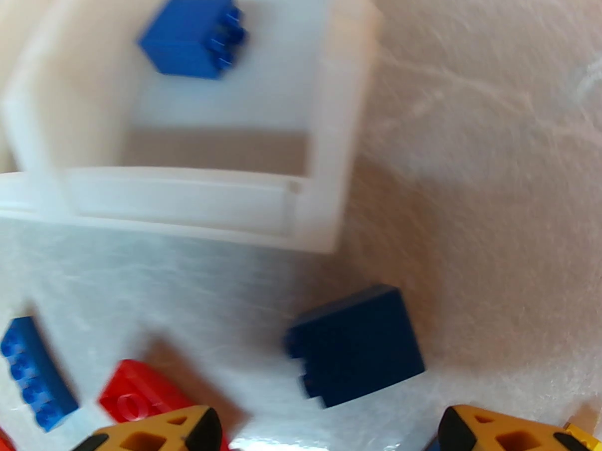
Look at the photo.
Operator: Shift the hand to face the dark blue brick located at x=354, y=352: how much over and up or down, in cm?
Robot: 0.8 to the right / 0.6 up
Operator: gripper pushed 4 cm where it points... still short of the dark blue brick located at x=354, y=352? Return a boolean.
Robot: False
